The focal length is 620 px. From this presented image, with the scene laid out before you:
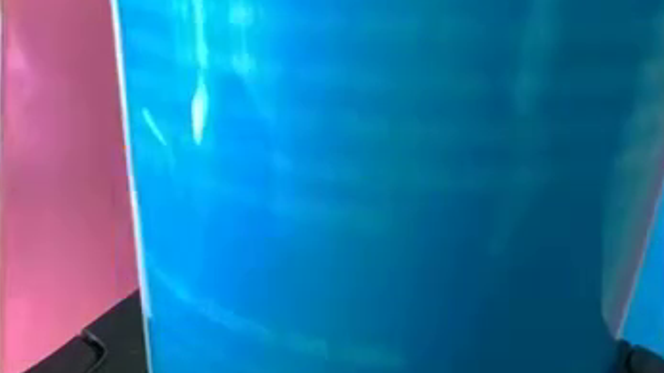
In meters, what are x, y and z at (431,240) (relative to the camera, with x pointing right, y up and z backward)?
(0.008, -0.004, -0.049)

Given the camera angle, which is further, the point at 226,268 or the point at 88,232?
the point at 88,232

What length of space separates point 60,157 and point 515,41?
0.132 metres

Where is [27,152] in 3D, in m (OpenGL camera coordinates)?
(-0.071, 0.008, -0.141)

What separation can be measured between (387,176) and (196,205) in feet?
0.055

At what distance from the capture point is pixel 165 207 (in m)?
0.055

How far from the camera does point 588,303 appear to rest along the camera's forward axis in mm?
55

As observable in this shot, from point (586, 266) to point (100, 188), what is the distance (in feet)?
0.452

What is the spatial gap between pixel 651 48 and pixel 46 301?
0.146 m

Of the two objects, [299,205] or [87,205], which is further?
[87,205]

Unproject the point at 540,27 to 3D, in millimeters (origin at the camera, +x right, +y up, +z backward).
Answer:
(15, 11, -44)

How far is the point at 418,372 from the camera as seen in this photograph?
0.172ft

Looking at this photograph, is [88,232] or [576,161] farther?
[88,232]

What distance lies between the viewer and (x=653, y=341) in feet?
0.402

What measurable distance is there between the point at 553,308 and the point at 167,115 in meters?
0.037

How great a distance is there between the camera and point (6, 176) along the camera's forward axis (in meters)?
0.137

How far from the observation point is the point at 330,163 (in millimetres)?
48

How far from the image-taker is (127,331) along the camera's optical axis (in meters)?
0.074

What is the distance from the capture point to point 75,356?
68mm

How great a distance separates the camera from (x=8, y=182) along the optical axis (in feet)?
0.451
